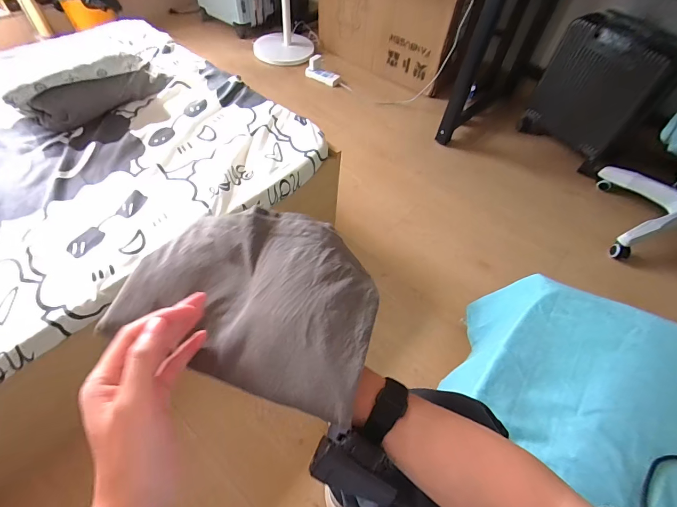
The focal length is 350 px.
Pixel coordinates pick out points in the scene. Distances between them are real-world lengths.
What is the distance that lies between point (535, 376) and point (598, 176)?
41.35 inches

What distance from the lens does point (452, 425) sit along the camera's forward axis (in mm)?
300

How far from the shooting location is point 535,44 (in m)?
1.407

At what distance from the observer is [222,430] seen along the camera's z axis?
0.801 meters

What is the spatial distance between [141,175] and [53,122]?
0.918 feet

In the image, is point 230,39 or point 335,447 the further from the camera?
point 230,39

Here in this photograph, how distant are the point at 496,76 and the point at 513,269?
0.999 m

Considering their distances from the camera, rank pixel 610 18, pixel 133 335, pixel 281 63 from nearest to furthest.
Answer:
pixel 133 335 < pixel 610 18 < pixel 281 63

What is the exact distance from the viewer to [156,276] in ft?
1.160

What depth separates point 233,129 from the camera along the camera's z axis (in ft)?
2.894

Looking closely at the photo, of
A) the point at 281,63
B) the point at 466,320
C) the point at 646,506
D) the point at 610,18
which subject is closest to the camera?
the point at 646,506

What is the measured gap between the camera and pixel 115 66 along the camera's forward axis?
32.97 inches

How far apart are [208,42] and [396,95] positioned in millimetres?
960

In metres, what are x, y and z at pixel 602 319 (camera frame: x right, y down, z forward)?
(0.467, 0.116, 0.615)

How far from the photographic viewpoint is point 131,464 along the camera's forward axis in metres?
0.229

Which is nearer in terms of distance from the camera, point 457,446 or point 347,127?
point 457,446

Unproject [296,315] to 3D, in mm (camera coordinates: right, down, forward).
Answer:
(-38, 56, 315)

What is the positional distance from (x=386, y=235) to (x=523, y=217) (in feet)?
1.429

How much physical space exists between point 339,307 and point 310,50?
5.903 feet

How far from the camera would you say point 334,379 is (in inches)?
11.50

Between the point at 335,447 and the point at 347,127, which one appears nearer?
the point at 335,447

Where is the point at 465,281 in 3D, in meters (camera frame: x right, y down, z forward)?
(0.381, 0.086, 1.044)

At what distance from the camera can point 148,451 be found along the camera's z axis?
0.773 ft
